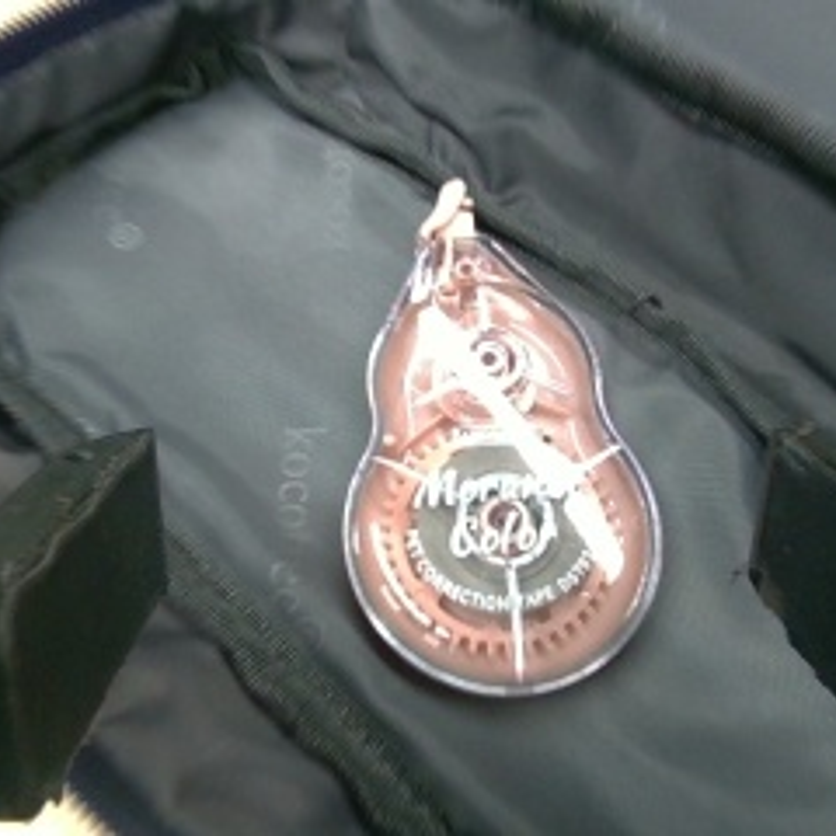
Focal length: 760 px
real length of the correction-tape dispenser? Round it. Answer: 8 cm.
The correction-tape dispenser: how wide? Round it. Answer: 5 cm.
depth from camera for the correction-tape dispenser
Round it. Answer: 14 cm.
